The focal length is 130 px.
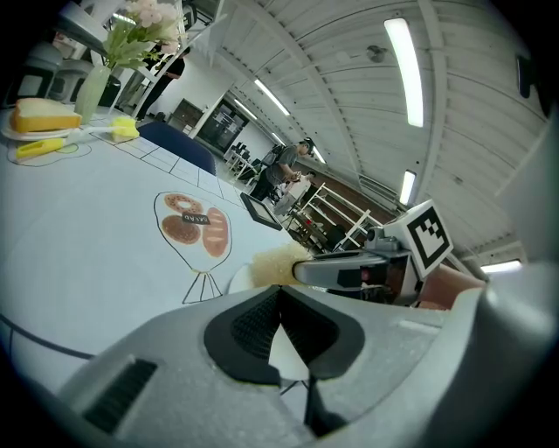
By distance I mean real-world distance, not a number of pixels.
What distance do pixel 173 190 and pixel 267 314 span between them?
242mm

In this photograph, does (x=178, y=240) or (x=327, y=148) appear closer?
(x=178, y=240)

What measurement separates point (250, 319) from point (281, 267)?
0.10 metres

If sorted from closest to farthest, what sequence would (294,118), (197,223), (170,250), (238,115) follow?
(170,250) < (197,223) < (294,118) < (238,115)

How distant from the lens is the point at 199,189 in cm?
26.6

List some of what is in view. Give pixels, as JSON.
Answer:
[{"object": "plate", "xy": [290, 353]}]

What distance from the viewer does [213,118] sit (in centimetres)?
368.2

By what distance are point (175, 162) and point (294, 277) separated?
1.282 feet

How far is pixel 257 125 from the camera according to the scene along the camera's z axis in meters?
4.13

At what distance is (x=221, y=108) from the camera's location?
3.57 metres

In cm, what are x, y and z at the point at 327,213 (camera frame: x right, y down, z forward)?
(154.1, -24.6, 411.8)

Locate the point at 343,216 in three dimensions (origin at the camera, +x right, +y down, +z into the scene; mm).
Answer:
(2009, -128, 3884)

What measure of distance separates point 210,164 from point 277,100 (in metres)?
3.46

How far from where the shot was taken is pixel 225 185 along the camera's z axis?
426mm

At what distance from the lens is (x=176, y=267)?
0.345ft

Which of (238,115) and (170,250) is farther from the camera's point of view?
(238,115)

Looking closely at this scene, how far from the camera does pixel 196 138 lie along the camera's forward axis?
3852 millimetres

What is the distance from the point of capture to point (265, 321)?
0.08m
